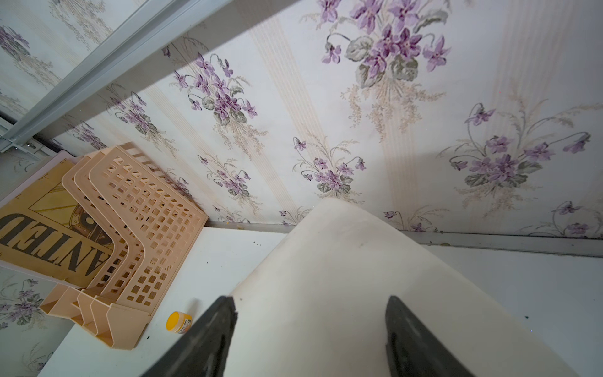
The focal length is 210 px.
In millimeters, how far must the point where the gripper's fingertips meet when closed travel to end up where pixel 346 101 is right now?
221

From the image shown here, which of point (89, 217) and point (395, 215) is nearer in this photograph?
point (395, 215)

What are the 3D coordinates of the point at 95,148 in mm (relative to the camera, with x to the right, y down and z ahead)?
(-543, -93, 550)

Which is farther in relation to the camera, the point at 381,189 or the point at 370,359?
the point at 381,189

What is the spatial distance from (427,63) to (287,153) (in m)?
0.213

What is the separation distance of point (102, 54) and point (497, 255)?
1.820ft

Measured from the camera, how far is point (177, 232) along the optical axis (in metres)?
0.556

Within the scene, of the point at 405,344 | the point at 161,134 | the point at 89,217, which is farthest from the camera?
the point at 89,217

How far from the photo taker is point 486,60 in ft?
0.610

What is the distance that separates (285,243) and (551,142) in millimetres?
289

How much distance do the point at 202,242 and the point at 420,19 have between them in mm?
613

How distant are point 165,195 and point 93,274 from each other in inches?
10.46

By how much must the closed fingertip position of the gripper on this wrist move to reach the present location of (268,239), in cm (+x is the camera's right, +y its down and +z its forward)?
(-8.1, 6.3, 39.2)

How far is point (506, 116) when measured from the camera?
0.212 m

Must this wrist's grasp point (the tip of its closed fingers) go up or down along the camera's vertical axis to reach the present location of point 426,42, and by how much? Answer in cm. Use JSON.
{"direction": "up", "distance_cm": 17.2}

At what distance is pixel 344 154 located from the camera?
1.021 feet

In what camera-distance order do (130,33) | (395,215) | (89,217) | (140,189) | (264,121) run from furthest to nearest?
(89,217) → (140,189) → (395,215) → (264,121) → (130,33)

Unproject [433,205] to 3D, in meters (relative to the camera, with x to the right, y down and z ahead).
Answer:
(0.201, 0.027, 0.329)

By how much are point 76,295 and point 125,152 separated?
401 mm

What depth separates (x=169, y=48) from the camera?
0.271 metres

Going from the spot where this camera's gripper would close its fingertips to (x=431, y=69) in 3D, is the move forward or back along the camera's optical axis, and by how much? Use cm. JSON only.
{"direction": "forward", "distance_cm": 10.9}

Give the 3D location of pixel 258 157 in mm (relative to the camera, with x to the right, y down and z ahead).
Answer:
(-80, -49, 378)

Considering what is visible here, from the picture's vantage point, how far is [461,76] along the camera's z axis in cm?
20.0

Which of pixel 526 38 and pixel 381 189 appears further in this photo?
pixel 381 189

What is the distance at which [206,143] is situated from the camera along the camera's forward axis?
0.396m

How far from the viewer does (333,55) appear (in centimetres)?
22.1

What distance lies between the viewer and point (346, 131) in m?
0.282
